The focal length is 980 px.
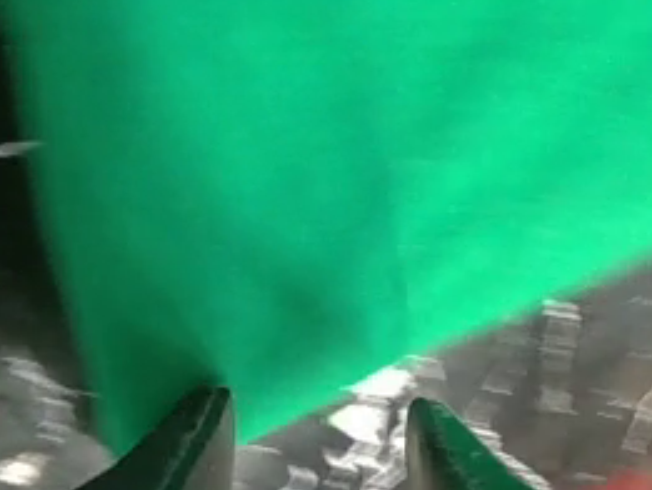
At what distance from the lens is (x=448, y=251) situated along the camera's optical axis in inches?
6.54

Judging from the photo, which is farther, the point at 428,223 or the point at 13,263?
the point at 428,223

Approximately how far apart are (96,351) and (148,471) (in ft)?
0.115

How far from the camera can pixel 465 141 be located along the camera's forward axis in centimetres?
15.4

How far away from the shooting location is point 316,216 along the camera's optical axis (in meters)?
0.147

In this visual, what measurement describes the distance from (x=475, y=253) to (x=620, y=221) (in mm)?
36

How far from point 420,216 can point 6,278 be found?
0.215 feet

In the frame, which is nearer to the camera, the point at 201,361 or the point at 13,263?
the point at 13,263

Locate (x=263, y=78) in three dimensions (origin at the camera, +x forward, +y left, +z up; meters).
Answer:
(0.129, 0.008, 0.022)

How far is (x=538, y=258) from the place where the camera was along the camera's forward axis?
0.592ft

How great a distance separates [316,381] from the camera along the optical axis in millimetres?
165

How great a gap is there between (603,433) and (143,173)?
18.4 cm

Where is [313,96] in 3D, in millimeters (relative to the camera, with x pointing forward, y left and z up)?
(135, 2, 20)

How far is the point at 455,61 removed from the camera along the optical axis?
14.5 centimetres

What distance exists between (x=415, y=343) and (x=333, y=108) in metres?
0.054

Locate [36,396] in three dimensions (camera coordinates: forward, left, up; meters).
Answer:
(0.141, 0.042, -0.022)

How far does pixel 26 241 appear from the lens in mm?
125

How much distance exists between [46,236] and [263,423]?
0.054m

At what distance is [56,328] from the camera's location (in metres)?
0.136

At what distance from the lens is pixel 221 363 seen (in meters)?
0.151

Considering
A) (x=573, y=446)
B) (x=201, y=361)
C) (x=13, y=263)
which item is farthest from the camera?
(x=573, y=446)

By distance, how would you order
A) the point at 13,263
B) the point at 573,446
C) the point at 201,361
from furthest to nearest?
the point at 573,446
the point at 201,361
the point at 13,263
